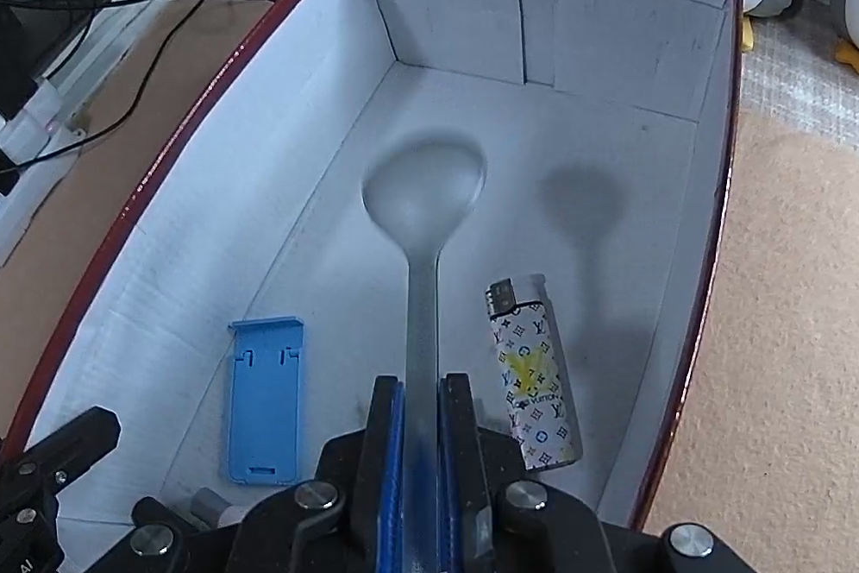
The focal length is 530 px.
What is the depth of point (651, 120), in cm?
26.1
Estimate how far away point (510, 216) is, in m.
0.25
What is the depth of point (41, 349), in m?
0.28
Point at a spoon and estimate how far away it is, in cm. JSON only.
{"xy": [424, 213], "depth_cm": 14.1}
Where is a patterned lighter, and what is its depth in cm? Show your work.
Pixel: (529, 349)
Endpoints: (502, 378), (565, 366)
Size in pixels = √((565 − 502)² + (378 − 366)²) = 64 px
True size ≈ 2.6 cm
Depth = focal length × true size ÷ size in pixels = 530 × 2.6 ÷ 64 = 21.5 cm
